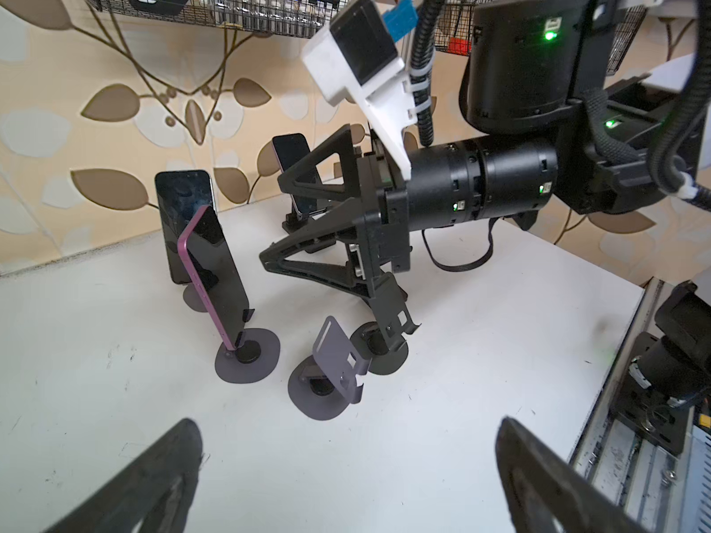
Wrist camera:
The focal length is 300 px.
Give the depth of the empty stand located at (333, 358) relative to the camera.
Its depth is about 32.8 cm.
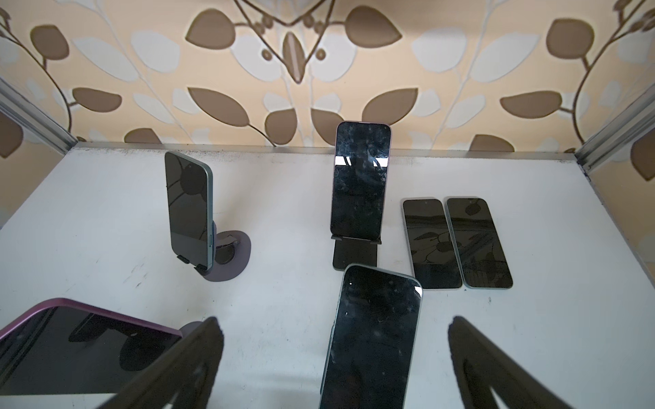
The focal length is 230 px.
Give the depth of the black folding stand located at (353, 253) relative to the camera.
Its depth is about 37.6 cm.
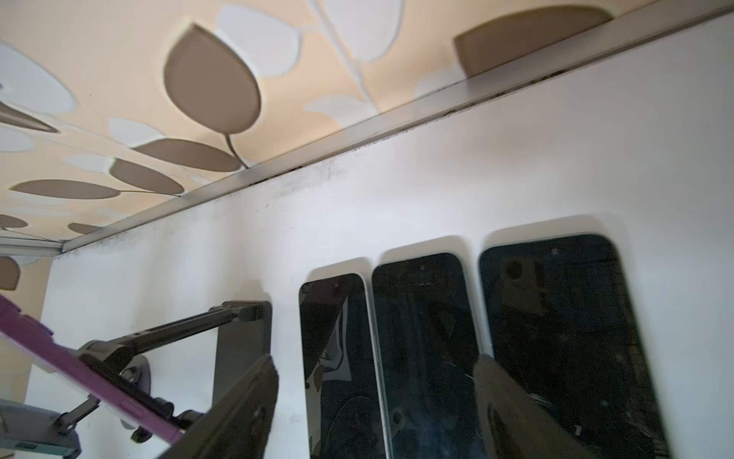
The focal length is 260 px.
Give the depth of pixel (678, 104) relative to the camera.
Its depth is about 14.2 cm.
